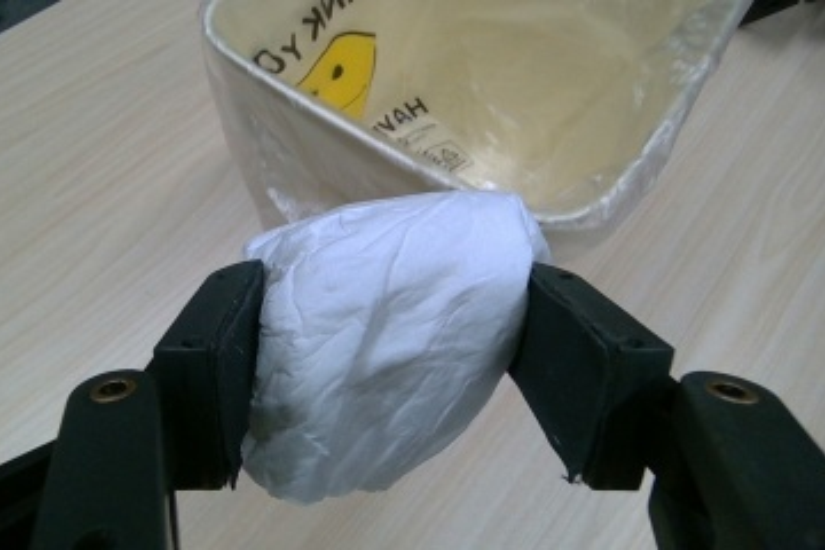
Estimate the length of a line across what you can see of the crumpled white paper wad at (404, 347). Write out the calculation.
True span ~ 4.8 cm
Opposite edges: (260, 347), (514, 347)
Span in pixels = 514 - 260 = 254 px
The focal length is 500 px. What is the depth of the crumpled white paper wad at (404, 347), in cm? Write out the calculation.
Distance = focal length * true span / span in pixels = 500 * 4.8 / 254 = 9.4 cm
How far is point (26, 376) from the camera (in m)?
0.264
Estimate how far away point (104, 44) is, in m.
0.392
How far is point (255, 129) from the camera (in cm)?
18.2
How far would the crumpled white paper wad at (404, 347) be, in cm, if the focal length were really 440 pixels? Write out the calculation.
Distance = focal length * true span / span in pixels = 440 * 4.8 / 254 = 8.3 cm
